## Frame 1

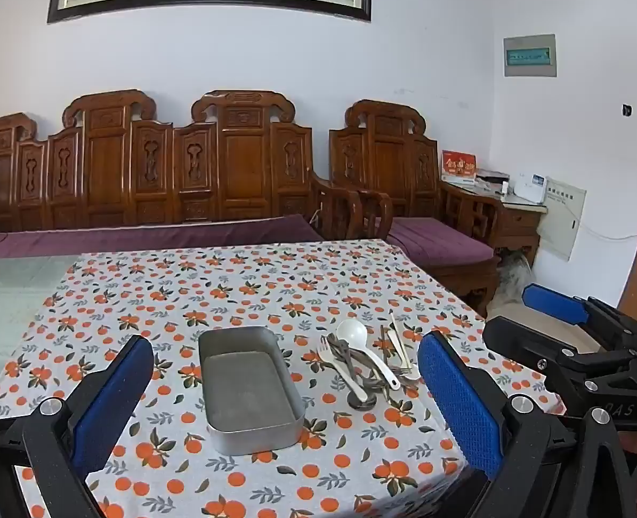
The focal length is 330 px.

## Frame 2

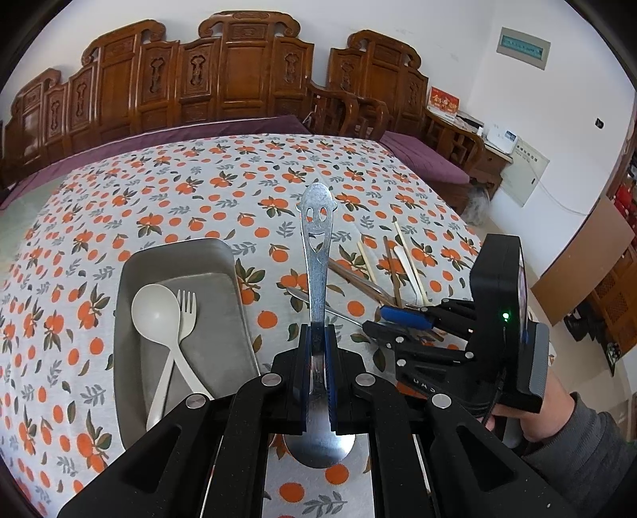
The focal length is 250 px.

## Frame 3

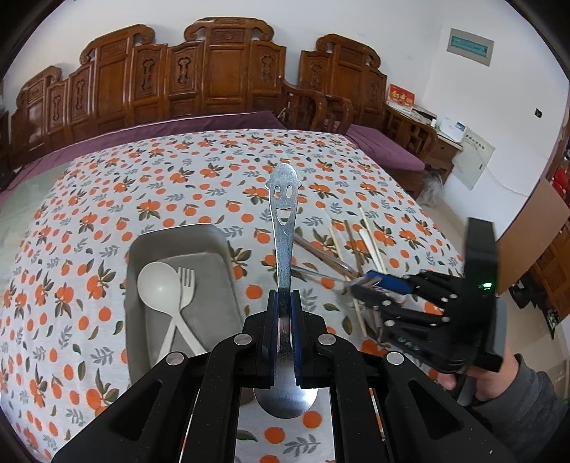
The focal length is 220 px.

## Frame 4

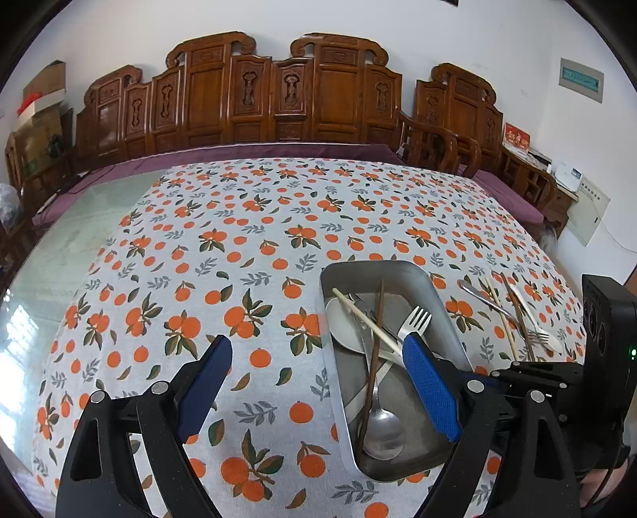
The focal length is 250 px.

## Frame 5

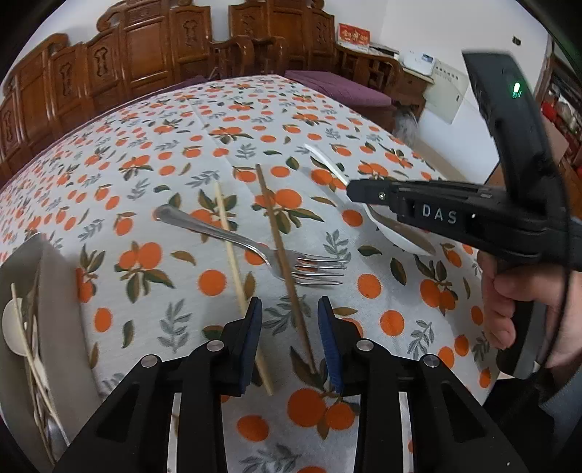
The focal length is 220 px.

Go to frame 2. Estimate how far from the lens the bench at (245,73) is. 34.9 inches
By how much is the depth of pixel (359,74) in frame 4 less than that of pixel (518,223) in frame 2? 12.2 inches
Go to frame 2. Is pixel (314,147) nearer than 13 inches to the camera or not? no
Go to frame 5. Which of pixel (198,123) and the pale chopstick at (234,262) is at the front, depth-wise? the pale chopstick at (234,262)
